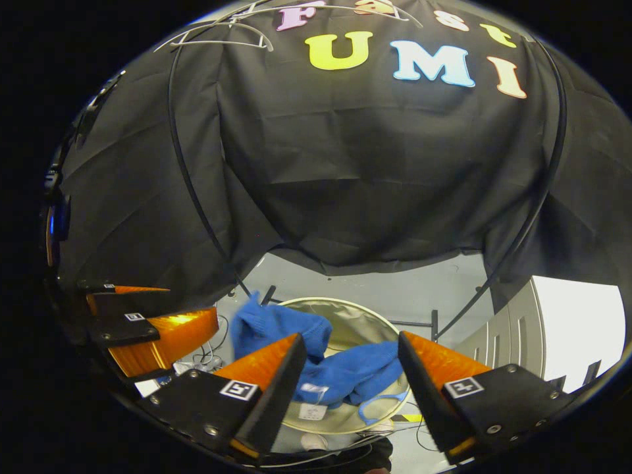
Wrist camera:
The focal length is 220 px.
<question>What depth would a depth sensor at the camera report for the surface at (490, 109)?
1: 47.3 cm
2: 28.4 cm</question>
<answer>1: 47.3 cm</answer>
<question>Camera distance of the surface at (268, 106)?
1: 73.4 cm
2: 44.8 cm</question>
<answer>1: 73.4 cm</answer>
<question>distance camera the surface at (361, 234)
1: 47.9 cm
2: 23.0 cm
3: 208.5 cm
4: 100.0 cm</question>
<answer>4: 100.0 cm</answer>
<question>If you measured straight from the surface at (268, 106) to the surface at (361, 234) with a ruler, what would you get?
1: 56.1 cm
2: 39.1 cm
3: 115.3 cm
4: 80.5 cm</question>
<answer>4: 80.5 cm</answer>
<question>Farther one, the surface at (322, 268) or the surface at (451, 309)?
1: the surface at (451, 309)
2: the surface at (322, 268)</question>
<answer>2: the surface at (322, 268)</answer>
